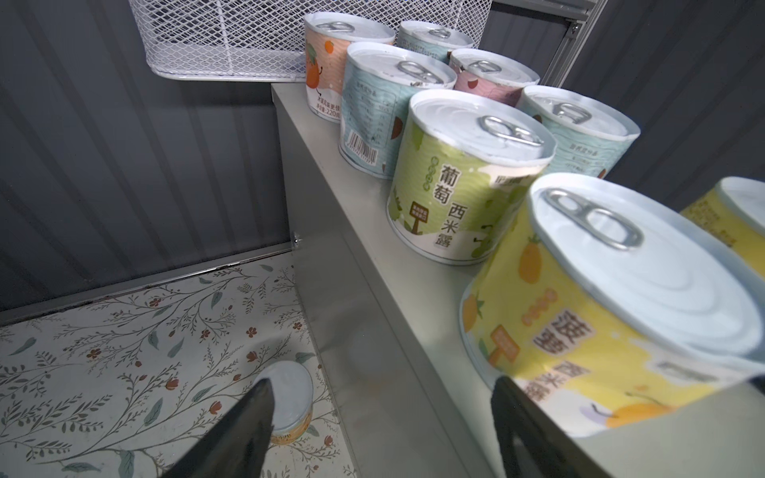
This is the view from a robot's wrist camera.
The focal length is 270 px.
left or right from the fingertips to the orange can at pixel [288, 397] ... left
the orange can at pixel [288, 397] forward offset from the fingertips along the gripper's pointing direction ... 15.3 centimeters
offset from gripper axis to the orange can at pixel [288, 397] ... left 11.3 centimeters, then down 22.2 centimeters
